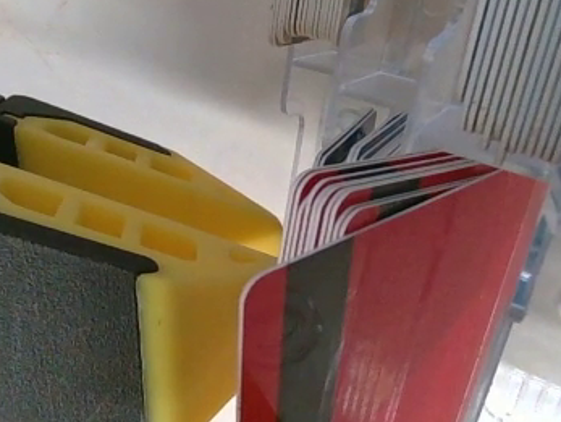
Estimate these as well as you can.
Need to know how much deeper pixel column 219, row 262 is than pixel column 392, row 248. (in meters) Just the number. 0.021
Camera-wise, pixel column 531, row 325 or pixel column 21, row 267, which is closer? pixel column 21, row 267
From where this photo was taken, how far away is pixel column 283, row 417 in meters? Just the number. 0.081
